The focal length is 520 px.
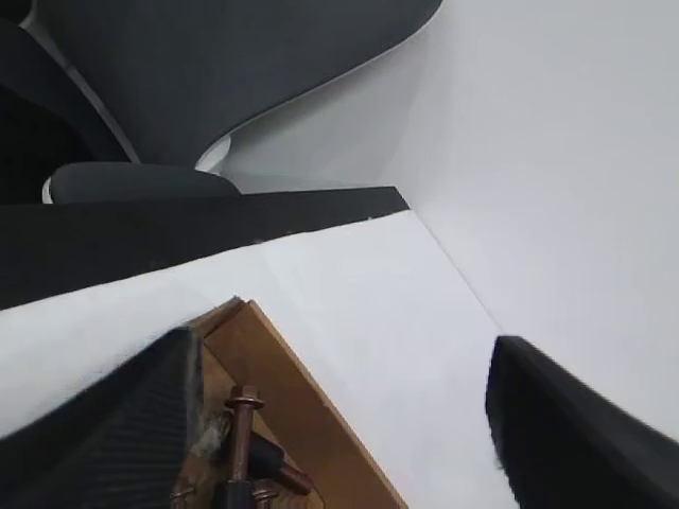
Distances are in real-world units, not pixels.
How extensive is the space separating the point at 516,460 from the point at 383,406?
29.9 cm

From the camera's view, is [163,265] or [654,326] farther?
[654,326]

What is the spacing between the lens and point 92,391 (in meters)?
0.088

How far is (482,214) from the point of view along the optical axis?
68.1cm

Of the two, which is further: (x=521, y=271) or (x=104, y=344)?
(x=521, y=271)

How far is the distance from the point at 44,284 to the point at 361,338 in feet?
0.803

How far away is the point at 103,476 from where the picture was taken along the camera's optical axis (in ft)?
0.246

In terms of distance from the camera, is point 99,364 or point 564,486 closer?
point 564,486

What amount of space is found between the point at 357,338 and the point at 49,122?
1.881ft

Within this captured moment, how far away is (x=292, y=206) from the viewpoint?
1.527 feet

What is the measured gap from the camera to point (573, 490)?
82 millimetres

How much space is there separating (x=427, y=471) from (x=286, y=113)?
0.566 metres

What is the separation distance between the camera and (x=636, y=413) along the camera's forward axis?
0.624 m

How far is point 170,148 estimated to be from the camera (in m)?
0.705

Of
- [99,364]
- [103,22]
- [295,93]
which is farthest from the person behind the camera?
[103,22]

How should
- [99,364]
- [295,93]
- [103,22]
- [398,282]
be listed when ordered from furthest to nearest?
[103,22] > [295,93] > [398,282] > [99,364]

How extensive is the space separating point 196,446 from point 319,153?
57.5 cm

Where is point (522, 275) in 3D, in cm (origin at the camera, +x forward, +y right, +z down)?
(66.5, 23.0, 5.5)

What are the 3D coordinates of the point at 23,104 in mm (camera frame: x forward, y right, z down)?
(710, -424, -171)

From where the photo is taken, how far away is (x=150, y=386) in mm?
91

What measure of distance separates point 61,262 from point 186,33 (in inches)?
20.27

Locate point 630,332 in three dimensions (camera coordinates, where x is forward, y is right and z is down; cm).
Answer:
(61.7, 33.8, 11.7)

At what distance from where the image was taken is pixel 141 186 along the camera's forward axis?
1.397 feet
